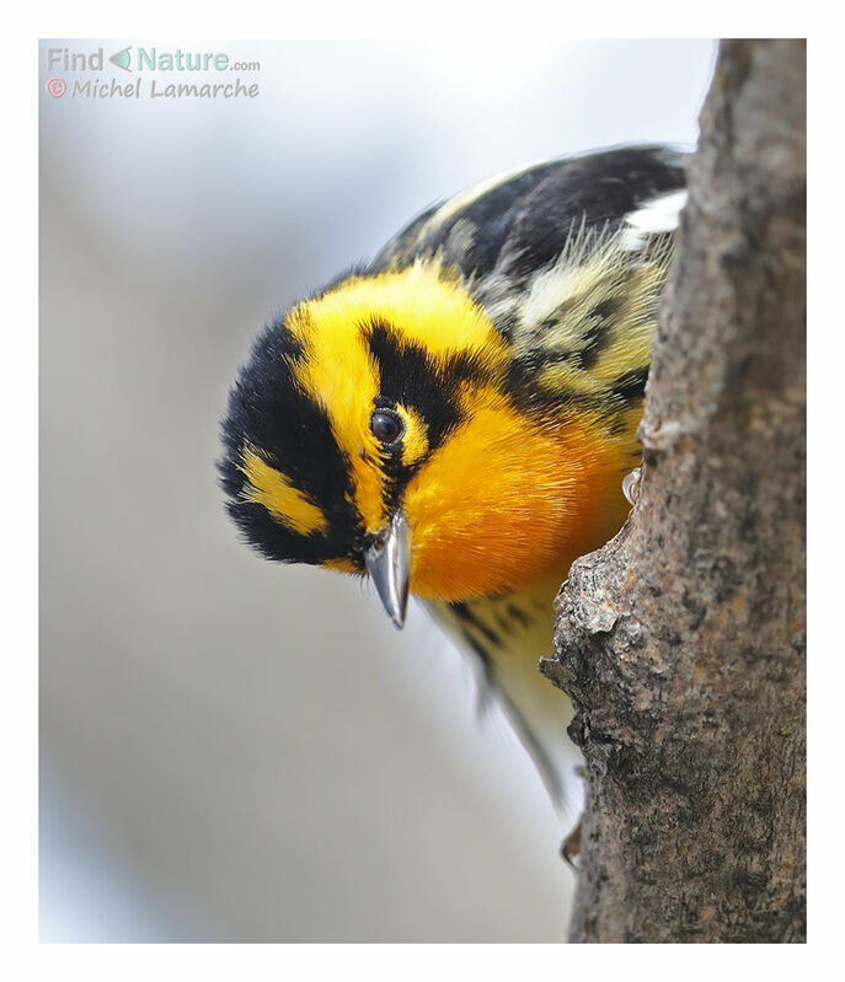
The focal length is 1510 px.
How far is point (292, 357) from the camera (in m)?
0.132
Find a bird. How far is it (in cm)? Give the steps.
Position in the image: (469, 411)
Endpoints: (385, 607), (577, 155)
Size in the image = √((577 − 385)² + (607 − 155)²) = 491 px
True size ≈ 4.4 cm
Depth = focal length × true size / size in the image = 1510 × 4.4 / 491 = 13.5 cm
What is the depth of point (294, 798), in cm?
18.7
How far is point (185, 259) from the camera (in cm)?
19.1
